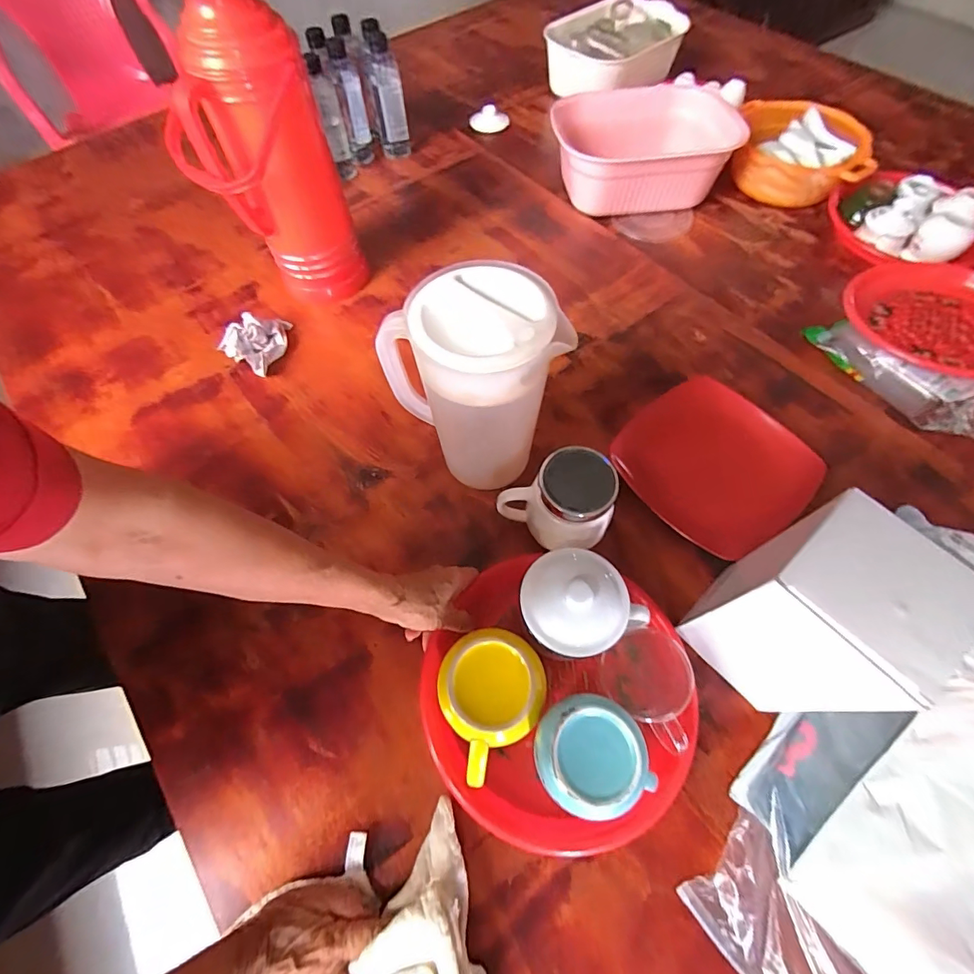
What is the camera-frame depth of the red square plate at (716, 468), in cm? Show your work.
Opposite edges: (642, 408), (788, 526)
Physical span across the view ≈ 22.6 cm
Span in the image = √((788 − 642)² + (526 − 408)²) = 188 px
Focal length ≈ 450 px
Distance = focal length × physical span ÷ span in the image = 450 × 22.6 ÷ 188 = 54.1 cm
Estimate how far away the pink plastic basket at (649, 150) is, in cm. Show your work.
Opposite edges: (559, 158), (750, 135)
Physical span across the view ≈ 34.8 cm
Span in the image = √((750 − 559)² + (158 − 135)²) = 192 px
Distance = focal length × physical span ÷ span in the image = 450 × 34.8 ÷ 192 = 81.6 cm
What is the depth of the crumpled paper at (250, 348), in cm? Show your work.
Opposite edges: (229, 323), (282, 357)
Physical span across the view ≈ 9.0 cm
Span in the image = √((282 − 229)² + (357 − 323)²) = 63 px
Distance = focal length × physical span ÷ span in the image = 450 × 9.0 ÷ 63 = 64.3 cm
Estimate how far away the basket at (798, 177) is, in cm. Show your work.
Opposite edges: (732, 161), (877, 161)
Physical span across the view ≈ 26.5 cm
Span in the image = 877 − 732 = 145 px
Distance = focal length × physical span ÷ span in the image = 450 × 26.5 ÷ 145 = 82.2 cm
